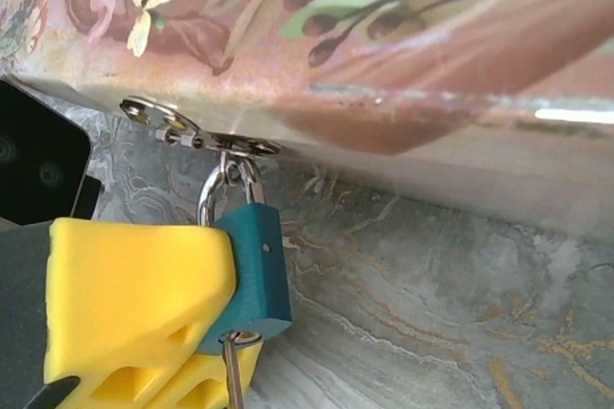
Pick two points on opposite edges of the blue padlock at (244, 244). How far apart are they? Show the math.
True size ≈ 3.9 cm
Edges: (244, 157), (244, 347)
Size in pixels = 347 - 157 = 190 px
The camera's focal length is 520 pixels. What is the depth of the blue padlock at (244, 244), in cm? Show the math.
Distance from the camera = focal length · true size / size in pixels = 520 · 3.9 / 190 = 10.7 cm
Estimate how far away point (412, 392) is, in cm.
13.3
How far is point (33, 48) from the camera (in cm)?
13.8
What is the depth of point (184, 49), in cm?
8.8
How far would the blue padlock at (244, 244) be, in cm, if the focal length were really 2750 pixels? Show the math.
Distance from the camera = focal length · true size / size in pixels = 2750 · 3.9 / 190 = 56.4 cm
